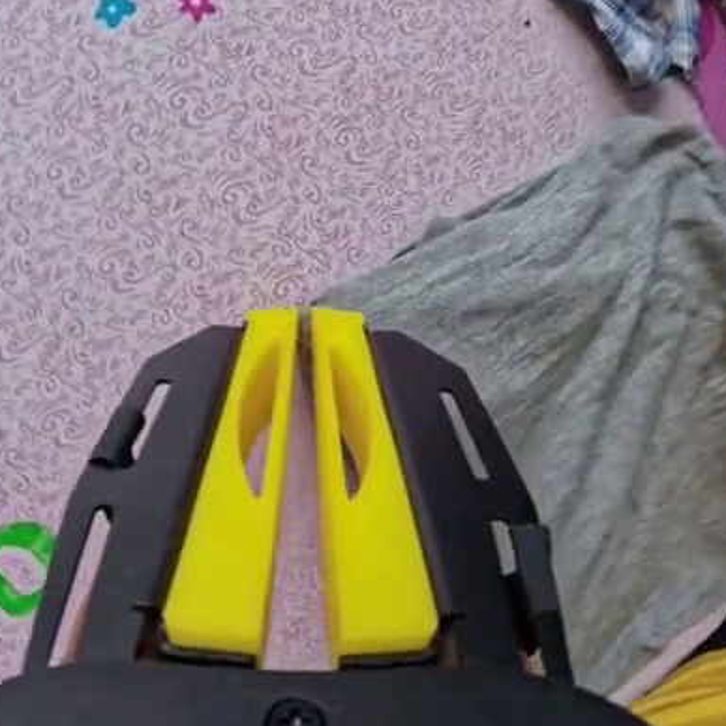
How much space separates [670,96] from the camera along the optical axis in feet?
1.02

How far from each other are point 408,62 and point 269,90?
74mm

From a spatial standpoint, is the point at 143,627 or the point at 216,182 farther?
the point at 216,182

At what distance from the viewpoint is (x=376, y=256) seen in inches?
9.67

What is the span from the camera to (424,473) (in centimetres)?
8.7

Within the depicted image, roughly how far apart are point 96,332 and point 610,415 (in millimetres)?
298

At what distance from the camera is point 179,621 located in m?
0.06

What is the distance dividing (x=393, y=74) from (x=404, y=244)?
0.08 metres

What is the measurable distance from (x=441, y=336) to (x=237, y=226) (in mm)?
112

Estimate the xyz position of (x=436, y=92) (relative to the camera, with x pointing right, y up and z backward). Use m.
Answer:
(0.040, 0.133, -0.244)

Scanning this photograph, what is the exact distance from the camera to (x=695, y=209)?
0.32 m

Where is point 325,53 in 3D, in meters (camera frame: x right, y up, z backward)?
(-0.014, 0.142, -0.218)

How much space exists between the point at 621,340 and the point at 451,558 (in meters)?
0.28

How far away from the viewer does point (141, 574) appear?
0.07 metres

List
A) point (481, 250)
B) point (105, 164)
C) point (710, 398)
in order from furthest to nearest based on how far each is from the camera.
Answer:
1. point (710, 398)
2. point (481, 250)
3. point (105, 164)

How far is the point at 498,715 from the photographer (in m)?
0.05

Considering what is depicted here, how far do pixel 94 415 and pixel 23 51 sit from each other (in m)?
0.16

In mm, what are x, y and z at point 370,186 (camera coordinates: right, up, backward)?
(5, 82, -239)

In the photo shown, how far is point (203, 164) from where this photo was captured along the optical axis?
0.673 feet

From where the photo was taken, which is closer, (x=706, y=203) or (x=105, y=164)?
(x=105, y=164)

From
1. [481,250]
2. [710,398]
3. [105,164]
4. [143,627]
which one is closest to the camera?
[143,627]

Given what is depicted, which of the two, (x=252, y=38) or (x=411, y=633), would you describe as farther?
(x=252, y=38)

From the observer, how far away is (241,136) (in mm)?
209
